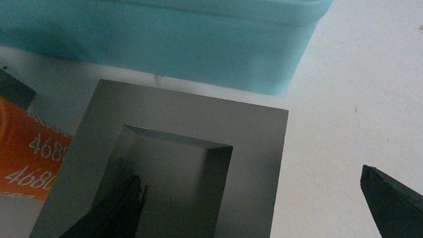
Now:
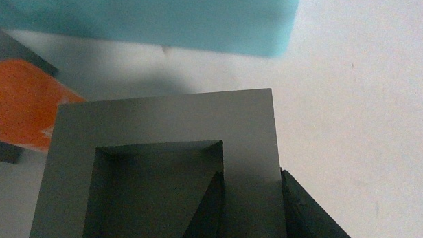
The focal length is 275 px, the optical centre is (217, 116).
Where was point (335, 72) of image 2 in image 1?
[338, 115]
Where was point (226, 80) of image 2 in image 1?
hidden
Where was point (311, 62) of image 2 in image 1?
[313, 102]
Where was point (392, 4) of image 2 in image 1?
[397, 47]
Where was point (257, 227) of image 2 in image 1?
moved
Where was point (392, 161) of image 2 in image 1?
hidden
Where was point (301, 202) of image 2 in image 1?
on the gripper
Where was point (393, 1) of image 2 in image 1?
[397, 45]
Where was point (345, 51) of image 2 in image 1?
[348, 93]
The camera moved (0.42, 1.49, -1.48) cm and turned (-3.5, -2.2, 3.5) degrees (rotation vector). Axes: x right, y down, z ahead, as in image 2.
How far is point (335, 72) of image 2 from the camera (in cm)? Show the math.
Same point in image 1: (338, 115)
Lens distortion: small
Corrected for the turn = (338, 115) rotated by (3.5, 2.2, -3.5) degrees = (350, 90)
Shift in y = 90 - 72 = 18 px
Pixels from centre = 90 - 116 = -26 px
Depth = (focal length * move down - pixels from centre * move ahead) / shift = (275 * 1.49 - (-26) * (-1.48)) / 18 = (409.75 - 38.48) / 18 = 371.27 / 18 = 20.6 cm
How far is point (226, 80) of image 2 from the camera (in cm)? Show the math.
Same point in image 1: hidden, so can't triangulate
Depth by eye ≈ 21.5 cm
